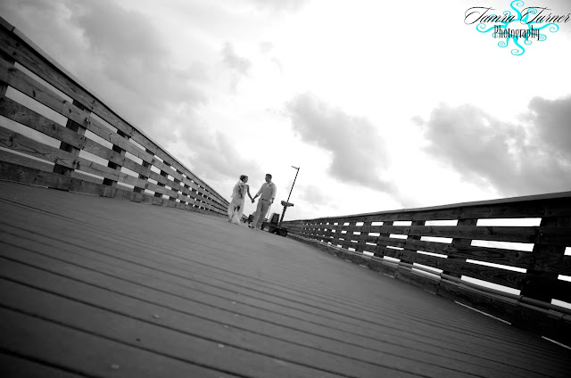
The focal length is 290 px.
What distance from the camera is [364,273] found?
5.25 metres

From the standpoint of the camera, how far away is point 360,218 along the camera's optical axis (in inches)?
332

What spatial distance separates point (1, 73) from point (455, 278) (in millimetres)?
5884

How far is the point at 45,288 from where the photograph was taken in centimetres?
110

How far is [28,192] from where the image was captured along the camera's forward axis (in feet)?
10.3

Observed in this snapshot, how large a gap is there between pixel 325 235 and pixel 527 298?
912 cm

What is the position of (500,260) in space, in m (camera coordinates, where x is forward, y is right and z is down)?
(3.51, 2.61, 0.87)

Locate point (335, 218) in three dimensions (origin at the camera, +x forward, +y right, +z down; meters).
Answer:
(11.08, 1.93, 1.15)

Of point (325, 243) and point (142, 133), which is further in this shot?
point (325, 243)

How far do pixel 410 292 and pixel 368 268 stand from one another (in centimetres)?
265

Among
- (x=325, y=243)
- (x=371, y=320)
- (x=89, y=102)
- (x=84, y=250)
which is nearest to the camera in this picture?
(x=84, y=250)

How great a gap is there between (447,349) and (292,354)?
124 cm

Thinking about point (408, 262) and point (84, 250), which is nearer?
point (84, 250)

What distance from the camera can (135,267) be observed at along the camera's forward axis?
1672 mm

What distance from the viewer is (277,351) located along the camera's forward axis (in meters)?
1.19

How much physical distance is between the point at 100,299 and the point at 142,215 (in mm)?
3438

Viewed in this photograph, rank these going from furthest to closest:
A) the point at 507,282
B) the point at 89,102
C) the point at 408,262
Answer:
the point at 408,262 > the point at 89,102 > the point at 507,282

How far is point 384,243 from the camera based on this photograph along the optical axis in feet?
21.2

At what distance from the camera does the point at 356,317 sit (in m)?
2.02

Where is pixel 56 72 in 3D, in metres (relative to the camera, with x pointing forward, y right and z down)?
(3.79, -3.00, -1.53)

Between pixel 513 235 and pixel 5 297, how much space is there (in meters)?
4.52

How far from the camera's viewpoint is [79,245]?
1735 mm

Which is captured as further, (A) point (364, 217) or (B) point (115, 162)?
(A) point (364, 217)
